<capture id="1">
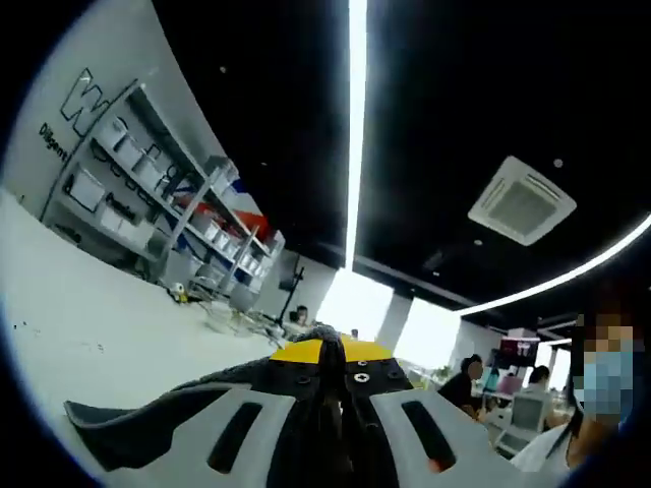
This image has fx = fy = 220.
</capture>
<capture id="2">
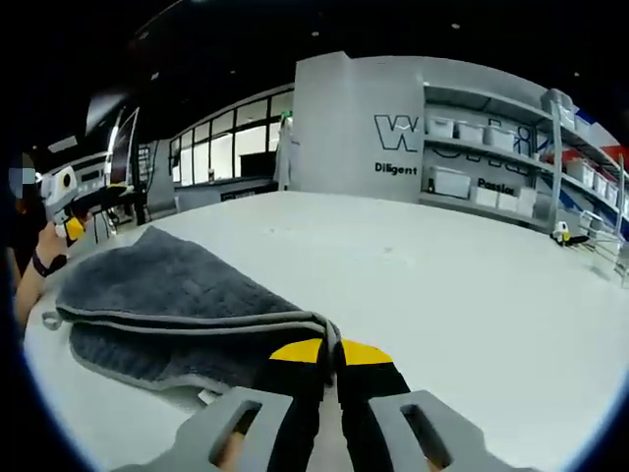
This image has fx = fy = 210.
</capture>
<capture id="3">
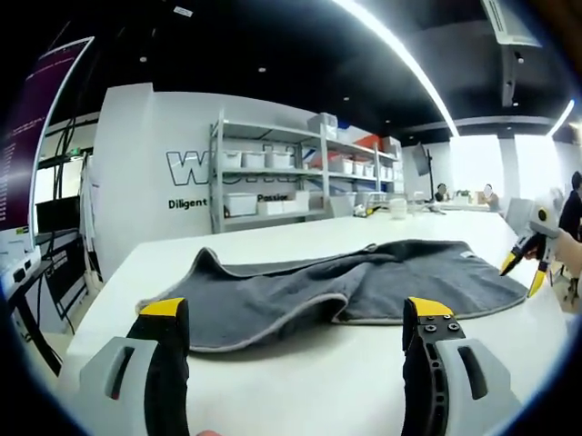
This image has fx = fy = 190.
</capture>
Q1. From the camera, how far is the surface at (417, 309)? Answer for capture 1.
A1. around 5.58m

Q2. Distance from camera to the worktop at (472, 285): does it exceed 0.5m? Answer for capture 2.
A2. no

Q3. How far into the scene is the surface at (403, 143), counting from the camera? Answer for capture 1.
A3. around 2.11m

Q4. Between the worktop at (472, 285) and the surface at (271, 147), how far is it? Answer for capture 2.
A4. around 4.04m

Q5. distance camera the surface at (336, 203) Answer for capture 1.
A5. around 3.57m

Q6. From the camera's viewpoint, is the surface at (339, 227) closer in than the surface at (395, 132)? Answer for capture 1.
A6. no

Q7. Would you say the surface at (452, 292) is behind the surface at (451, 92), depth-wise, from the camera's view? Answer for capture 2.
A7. no

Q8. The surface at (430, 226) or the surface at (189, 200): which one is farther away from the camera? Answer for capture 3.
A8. the surface at (189, 200)

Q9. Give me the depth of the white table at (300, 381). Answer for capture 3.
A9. around 0.12m

